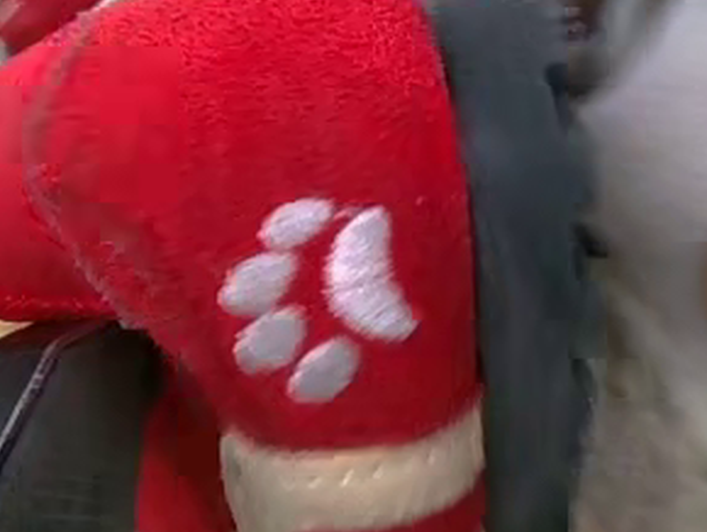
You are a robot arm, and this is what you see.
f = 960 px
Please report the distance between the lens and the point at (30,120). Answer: Approximately 0.079 m.
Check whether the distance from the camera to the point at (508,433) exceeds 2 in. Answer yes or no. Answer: Yes
